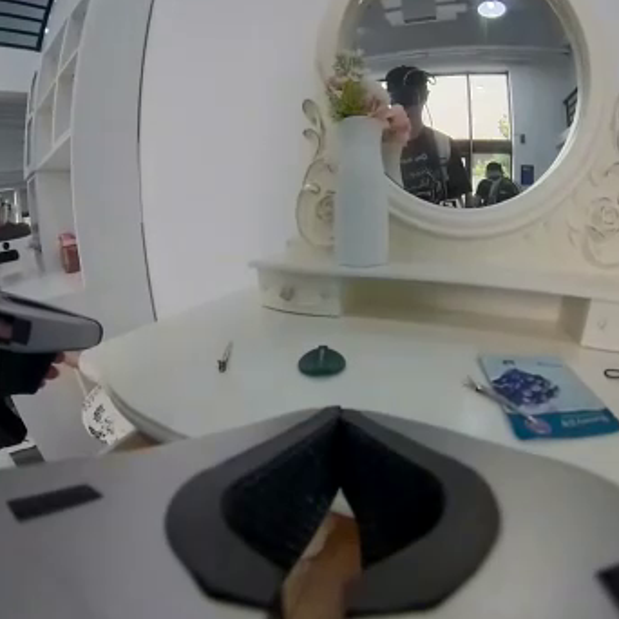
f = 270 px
**Question:** Before I pick it up, is the white vase wider than 6 centimetres?
**Answer:** Yes.

**Question:** Could you tell me how long the white vase is in the real world?
**Answer:** About 23.4 centimetres.

